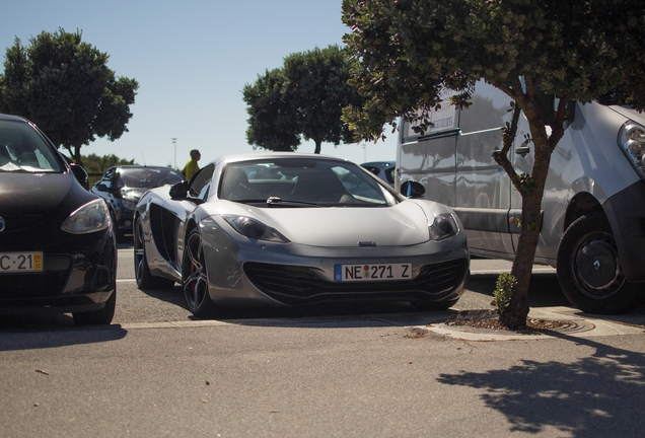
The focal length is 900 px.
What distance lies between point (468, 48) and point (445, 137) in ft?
14.4

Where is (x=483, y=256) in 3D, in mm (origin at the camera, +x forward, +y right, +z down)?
(8953, 1606, 370)

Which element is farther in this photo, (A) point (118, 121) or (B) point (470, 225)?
(A) point (118, 121)

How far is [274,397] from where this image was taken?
402 centimetres

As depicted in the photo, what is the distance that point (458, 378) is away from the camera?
14.5 ft

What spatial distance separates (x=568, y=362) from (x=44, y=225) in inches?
128

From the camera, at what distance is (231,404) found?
3904 millimetres

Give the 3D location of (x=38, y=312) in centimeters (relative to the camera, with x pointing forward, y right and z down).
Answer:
(564, -179, 59)

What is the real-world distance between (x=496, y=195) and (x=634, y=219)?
2.13 meters

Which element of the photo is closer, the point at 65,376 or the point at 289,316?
the point at 65,376

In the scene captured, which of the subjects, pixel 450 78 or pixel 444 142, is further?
pixel 444 142

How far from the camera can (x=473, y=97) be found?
8969mm

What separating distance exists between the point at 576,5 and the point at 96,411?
3.47m

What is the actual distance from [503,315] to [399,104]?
62.5 inches

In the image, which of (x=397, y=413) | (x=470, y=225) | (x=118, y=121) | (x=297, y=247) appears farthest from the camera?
(x=118, y=121)

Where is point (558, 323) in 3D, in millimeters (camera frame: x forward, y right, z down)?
(6113, 1608, 716)

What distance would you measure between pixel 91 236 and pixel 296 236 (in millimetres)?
1408

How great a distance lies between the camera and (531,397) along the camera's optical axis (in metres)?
4.02

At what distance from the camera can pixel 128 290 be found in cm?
878

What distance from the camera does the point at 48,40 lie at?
43312 millimetres

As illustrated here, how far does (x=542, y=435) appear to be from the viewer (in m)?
3.46

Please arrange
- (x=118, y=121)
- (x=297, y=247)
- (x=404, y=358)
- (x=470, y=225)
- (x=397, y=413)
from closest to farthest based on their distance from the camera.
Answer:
(x=397, y=413) < (x=404, y=358) < (x=297, y=247) < (x=470, y=225) < (x=118, y=121)

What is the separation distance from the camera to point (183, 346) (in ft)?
17.1
